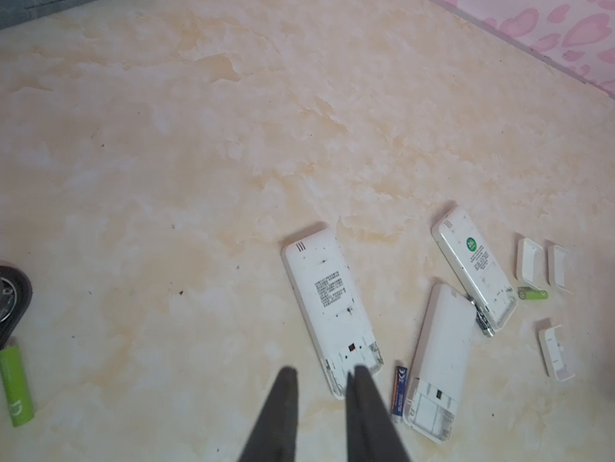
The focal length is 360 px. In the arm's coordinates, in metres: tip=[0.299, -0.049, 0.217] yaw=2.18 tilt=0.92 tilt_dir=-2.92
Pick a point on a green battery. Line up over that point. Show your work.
Green battery: pixel (10, 359)
Going straight down, the gripper lands at: (194, 352)
Error right in the image ≈ -0.108 m
Error up in the image ≈ 0.000 m
Image right, in the arm's axes = (cos(yaw), sin(yaw)) = (cos(2.18), sin(2.18)) = (-0.572, 0.820)
Image up, in the arm's axes = (-sin(yaw), cos(yaw)) = (-0.820, -0.572)
Move = error right × image right + error up × image up = -0.108 × (-0.572, 0.820) + 0.000 × (-0.820, -0.572) = (0.062, -0.089) m
Target = tip + move = (0.299, -0.049) + (0.062, -0.089) = (0.361, -0.138) m
Length of the move = √(0.062² + (-0.089)²) = 0.108 m
Already lined up (within 0.02 m)? 0.108 ≥ 0.02, so no
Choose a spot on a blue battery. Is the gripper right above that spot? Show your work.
Blue battery: pixel (401, 370)
Going straight down, the gripper lands at: (194, 352)
Error right in the image ≈ 0.187 m
Error up in the image ≈ -0.020 m
Image right, in the arm's axes = (cos(yaw), sin(yaw)) = (cos(2.18), sin(2.18)) = (-0.572, 0.820)
Image up, in the arm's axes = (-sin(yaw), cos(yaw)) = (-0.820, -0.572)
Move = error right × image right + error up × image up = 0.187 × (-0.572, 0.820) + (-0.020) × (-0.820, -0.572) = (-0.091, 0.165) m
Target = tip + move = (0.299, -0.049) + (-0.091, 0.165) = (0.208, 0.116) m
Length of the move = √((-0.091)² + 0.165²) = 0.188 m
Lined up (within 0.02 m)? 0.188 ≥ 0.02, so no
